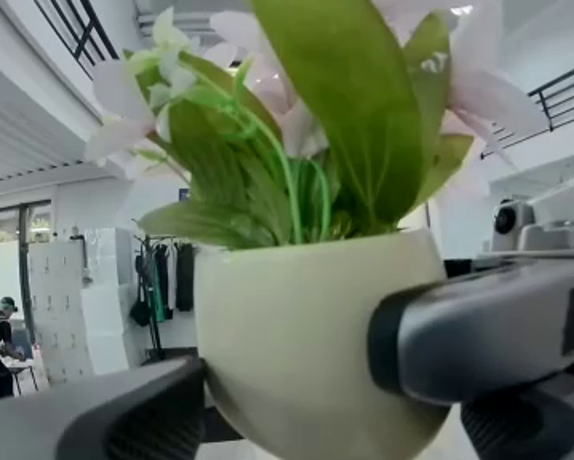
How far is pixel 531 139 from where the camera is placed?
261.6 centimetres

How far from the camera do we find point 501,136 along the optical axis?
10.512 ft

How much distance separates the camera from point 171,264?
2668 millimetres

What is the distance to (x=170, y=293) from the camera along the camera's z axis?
2.56 meters

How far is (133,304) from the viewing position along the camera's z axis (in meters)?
2.73

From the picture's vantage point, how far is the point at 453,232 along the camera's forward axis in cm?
348.1

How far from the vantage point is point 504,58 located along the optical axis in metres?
2.90
